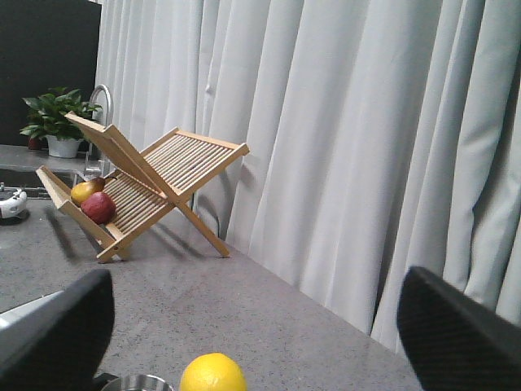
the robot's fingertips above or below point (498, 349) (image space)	above
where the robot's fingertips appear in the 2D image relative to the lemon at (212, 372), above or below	above
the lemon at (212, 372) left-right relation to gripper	left
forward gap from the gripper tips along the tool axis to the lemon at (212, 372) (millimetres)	195
